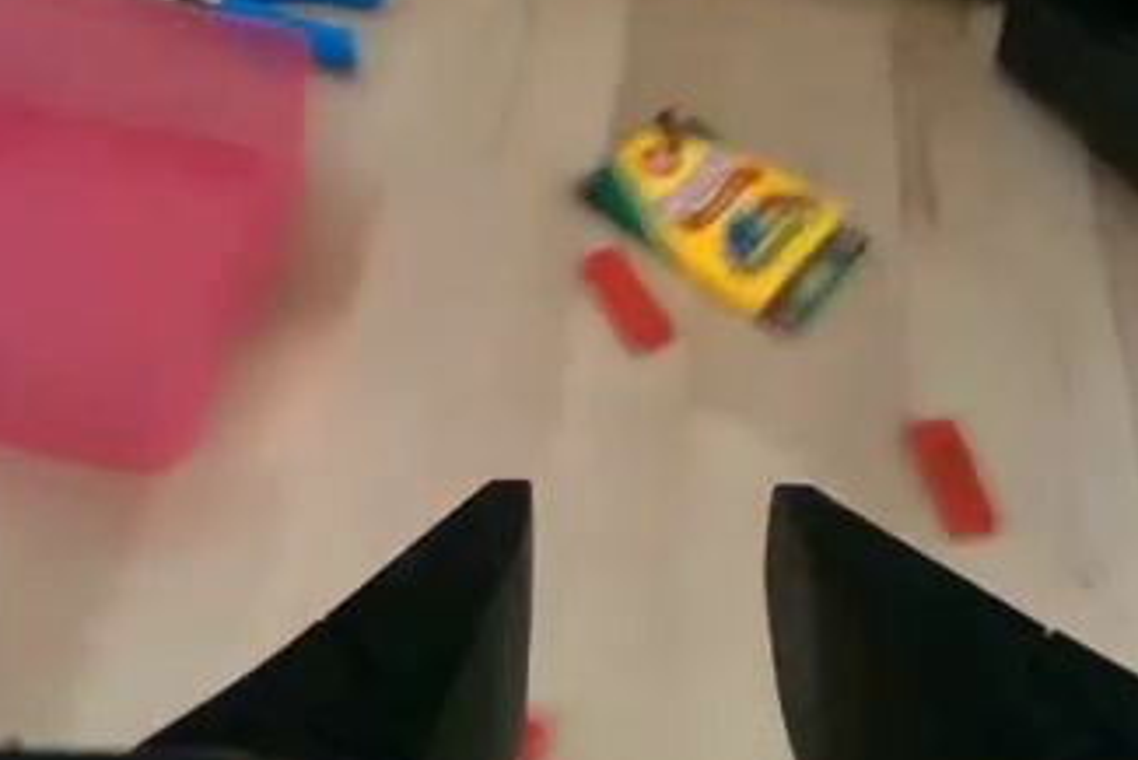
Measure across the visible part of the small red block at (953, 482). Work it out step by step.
Actual span ≈ 4.8 cm
Opposite edges: (929, 422), (974, 536)
Span in the image = √((974 − 929)² + (536 − 422)²) = 123 px
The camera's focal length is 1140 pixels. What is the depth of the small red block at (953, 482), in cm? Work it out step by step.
Distance from the camera = focal length × actual span / span in the image = 1140 × 4.8 / 123 = 44.5 cm
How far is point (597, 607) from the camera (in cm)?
40.0
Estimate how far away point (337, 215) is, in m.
0.50
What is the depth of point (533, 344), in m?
0.47
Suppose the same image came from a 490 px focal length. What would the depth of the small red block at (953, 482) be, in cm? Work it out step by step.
Distance from the camera = focal length × actual span / span in the image = 490 × 4.8 / 123 = 19.1 cm
